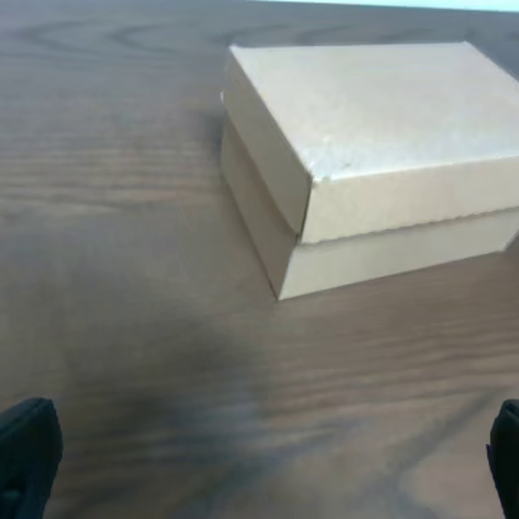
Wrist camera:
[INFO] the box near (398, 152) offset from gripper (L/R): right 2.6in
[INFO] Own-frame vertical end effector shift toward the box near (398, 152): up
[INFO] sensor-to-box near (398, 152) distance: 9.6in
